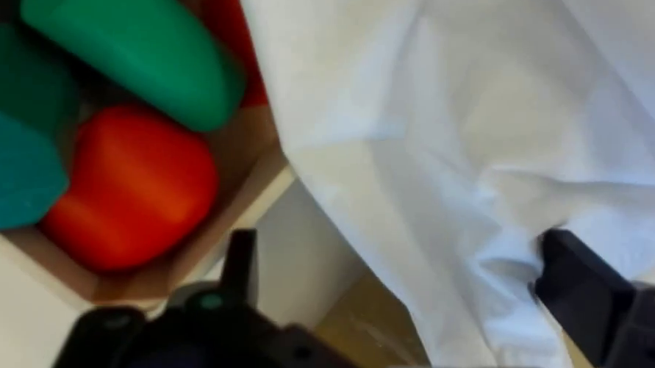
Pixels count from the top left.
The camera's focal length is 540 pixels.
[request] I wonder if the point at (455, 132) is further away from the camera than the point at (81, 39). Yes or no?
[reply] Yes.
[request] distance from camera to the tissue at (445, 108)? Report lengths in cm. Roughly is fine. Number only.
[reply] 15
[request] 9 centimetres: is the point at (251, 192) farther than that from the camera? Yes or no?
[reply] Yes.
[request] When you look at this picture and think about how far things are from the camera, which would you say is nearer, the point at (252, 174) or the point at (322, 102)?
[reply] point at (322, 102)
